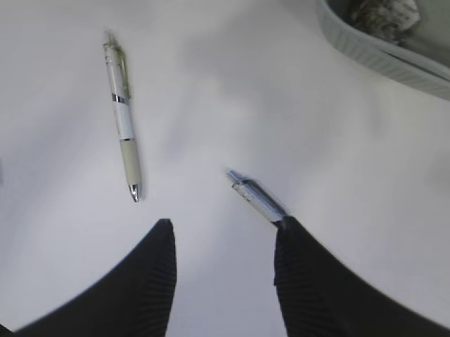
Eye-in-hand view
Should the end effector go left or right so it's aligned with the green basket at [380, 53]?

Right

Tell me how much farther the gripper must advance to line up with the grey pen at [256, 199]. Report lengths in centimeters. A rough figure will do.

14 centimeters

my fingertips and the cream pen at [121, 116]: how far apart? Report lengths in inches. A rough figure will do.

8 inches

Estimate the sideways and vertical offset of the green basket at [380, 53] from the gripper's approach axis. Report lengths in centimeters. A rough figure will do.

9 centimeters to the right / 5 centimeters up

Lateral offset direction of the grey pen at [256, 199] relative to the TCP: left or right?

Right

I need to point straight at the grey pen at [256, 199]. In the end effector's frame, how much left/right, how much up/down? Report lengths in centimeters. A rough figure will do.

3 centimeters to the right / 8 centimeters down

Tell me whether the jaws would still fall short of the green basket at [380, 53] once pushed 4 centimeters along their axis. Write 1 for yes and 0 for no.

1

